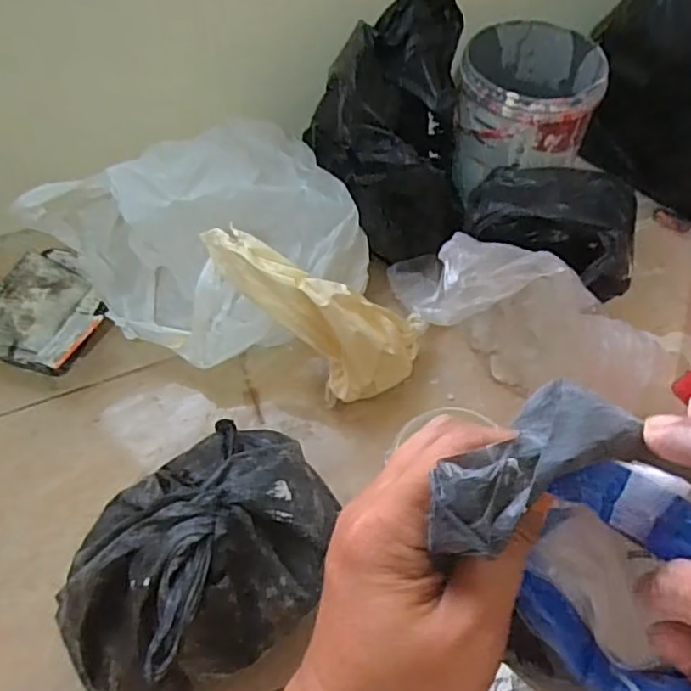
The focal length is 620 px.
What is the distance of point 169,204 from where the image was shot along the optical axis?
691mm

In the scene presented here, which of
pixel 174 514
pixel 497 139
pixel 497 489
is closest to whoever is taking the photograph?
pixel 497 489

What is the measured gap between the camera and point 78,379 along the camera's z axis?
772mm

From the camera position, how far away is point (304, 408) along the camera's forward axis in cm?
75.1

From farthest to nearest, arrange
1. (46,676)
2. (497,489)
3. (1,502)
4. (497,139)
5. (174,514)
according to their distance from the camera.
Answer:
(497,139) > (1,502) > (46,676) > (174,514) > (497,489)

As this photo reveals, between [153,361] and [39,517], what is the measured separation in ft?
0.748

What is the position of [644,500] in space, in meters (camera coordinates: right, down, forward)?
(0.095, 0.049, 0.195)

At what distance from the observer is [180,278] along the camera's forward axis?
2.389ft

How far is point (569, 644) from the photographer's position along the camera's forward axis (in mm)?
208

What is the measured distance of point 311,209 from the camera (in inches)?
29.98

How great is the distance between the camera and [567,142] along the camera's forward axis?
0.787 m

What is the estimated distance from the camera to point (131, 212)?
2.211 feet

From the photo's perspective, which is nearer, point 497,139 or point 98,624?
point 98,624

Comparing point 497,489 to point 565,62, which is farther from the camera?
point 565,62

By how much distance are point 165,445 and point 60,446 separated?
12.0 cm

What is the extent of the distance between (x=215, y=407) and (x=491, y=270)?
39.2cm

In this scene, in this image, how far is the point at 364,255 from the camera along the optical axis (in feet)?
2.559

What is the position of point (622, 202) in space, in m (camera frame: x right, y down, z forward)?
(0.340, -0.176, 0.760)

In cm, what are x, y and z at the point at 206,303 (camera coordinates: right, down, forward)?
(-15.4, -4.7, 68.5)

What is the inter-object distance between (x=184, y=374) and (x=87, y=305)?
0.585 ft

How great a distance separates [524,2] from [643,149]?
325 mm

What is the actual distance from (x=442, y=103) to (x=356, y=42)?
159 mm

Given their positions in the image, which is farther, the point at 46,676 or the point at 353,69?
the point at 353,69
